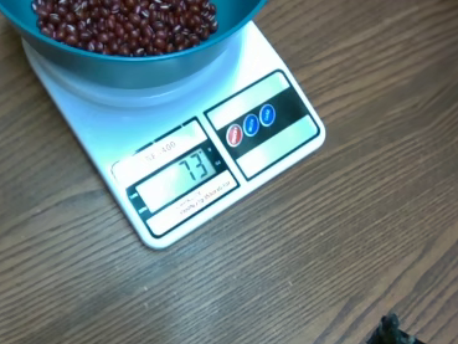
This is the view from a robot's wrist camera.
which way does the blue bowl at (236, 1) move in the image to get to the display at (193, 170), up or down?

down

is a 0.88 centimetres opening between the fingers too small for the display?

Yep

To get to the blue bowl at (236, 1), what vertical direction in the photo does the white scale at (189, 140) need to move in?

up

